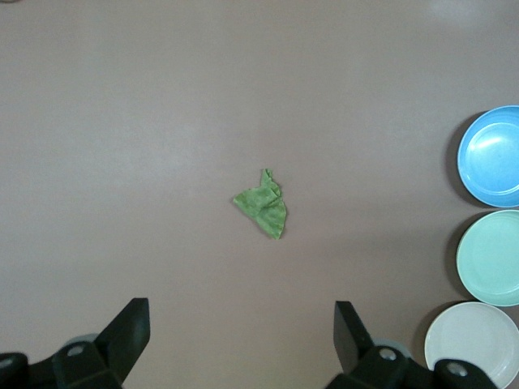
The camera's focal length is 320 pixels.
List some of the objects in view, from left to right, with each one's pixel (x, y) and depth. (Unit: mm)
1. green cloth: [264, 204]; 635 mm
2. white bowl: [482, 335]; 648 mm
3. mint green bowl: [487, 258]; 639 mm
4. blue bowl: [488, 156]; 626 mm

